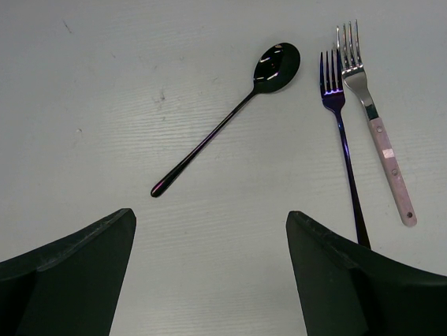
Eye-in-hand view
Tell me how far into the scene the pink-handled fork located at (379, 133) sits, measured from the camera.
about 31.2 cm

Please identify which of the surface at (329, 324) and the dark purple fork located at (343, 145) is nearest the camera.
the surface at (329, 324)

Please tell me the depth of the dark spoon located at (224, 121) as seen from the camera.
about 32.4 cm

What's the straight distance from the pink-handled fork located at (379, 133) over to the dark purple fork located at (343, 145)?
about 3.6 cm

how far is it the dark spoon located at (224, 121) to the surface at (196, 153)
about 4.5 cm

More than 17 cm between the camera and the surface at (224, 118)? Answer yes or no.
yes

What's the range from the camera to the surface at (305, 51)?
about 32.9 cm

